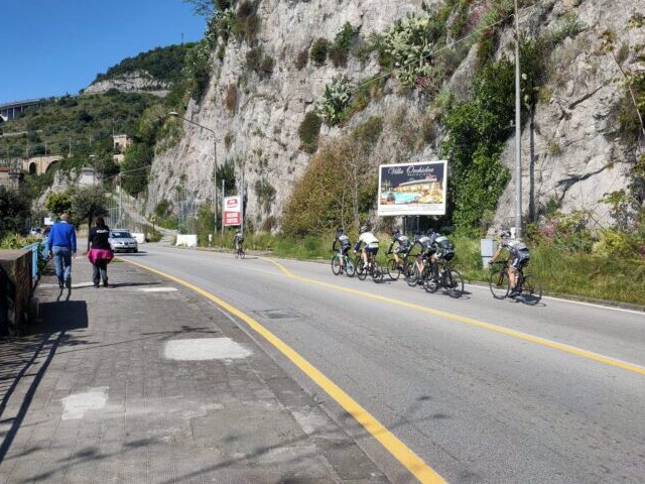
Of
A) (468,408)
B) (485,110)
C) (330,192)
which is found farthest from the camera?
(330,192)

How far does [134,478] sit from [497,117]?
24.9 m

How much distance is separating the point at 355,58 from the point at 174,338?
37.5 meters

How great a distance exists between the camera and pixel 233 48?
59.4 meters

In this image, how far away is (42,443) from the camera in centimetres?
447

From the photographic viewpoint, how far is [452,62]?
31617mm

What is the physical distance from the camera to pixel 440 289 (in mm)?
15638

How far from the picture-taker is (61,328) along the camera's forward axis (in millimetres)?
9350

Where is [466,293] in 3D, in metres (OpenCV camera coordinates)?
(3.58, 1.29, 14.86)

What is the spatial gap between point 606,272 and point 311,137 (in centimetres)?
3129

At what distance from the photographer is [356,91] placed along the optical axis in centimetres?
4121

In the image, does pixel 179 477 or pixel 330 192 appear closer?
pixel 179 477

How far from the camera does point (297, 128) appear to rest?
47194 millimetres

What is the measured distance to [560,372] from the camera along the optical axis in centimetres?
670

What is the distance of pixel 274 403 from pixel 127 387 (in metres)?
1.56

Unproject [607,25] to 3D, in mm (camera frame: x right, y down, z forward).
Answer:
(11198, -8503, 23462)

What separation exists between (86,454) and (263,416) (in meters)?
1.45

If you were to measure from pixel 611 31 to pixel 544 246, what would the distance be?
373 inches

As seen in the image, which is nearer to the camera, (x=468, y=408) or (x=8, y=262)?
(x=468, y=408)

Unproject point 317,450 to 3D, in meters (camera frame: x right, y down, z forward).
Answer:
(-0.03, 1.53, 4.40)

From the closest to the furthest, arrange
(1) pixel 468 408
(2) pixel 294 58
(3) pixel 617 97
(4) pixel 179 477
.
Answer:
(4) pixel 179 477
(1) pixel 468 408
(3) pixel 617 97
(2) pixel 294 58

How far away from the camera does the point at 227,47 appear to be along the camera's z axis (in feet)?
200

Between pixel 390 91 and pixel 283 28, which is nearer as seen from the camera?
pixel 390 91
